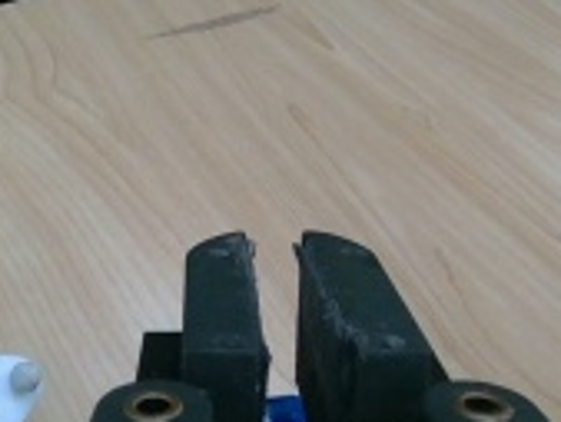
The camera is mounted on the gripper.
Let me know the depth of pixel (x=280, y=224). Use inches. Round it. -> The camera is 13 inches from pixel (x=280, y=224).
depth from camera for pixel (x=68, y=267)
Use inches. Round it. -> 12 inches or so.
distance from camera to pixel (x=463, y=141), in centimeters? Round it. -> Its depth is about 39 centimeters.
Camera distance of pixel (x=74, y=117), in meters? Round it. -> Around 0.37 meters.
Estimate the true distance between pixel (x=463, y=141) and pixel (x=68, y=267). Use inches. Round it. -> Around 8 inches.
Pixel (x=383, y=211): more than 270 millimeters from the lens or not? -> yes
